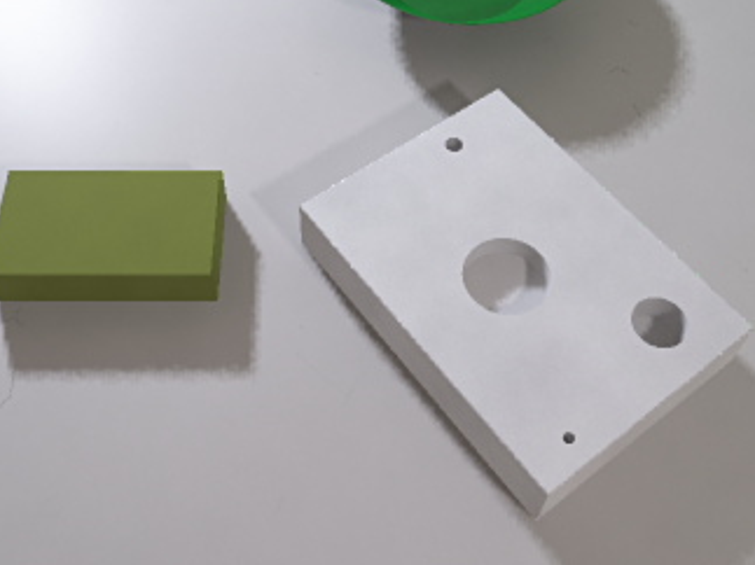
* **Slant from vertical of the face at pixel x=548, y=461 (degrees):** 90
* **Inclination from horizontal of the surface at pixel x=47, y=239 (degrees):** 0
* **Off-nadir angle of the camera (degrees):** 30
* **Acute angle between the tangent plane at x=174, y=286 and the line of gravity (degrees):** 2
